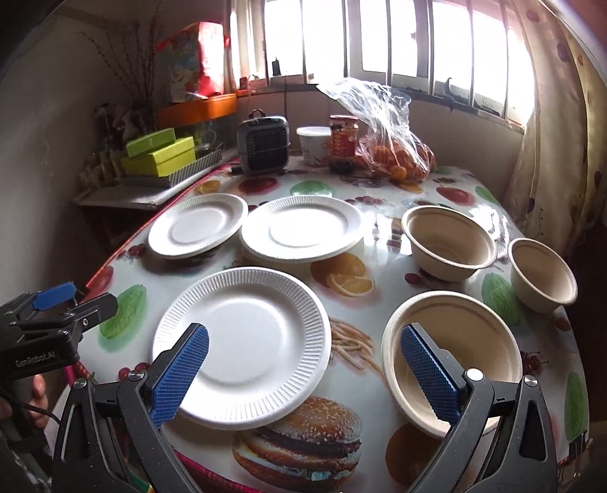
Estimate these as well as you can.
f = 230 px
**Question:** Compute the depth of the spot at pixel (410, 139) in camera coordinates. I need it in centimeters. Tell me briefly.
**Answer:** From the viewpoint of this photo, the spot at pixel (410, 139) is 46.5 centimeters away.

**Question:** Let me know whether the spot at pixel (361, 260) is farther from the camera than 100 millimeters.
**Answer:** Yes

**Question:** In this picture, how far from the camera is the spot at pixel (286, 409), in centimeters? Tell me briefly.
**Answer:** In this image, the depth of the spot at pixel (286, 409) is roughly 14.4 centimeters.

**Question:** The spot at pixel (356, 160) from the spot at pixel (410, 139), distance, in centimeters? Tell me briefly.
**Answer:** Going straight from the spot at pixel (356, 160) to the spot at pixel (410, 139) covers 14.7 centimeters.

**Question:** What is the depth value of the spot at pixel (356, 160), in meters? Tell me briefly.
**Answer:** The spot at pixel (356, 160) lies at roughly 0.510 meters from the camera.

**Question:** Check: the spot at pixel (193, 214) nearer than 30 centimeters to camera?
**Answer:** No

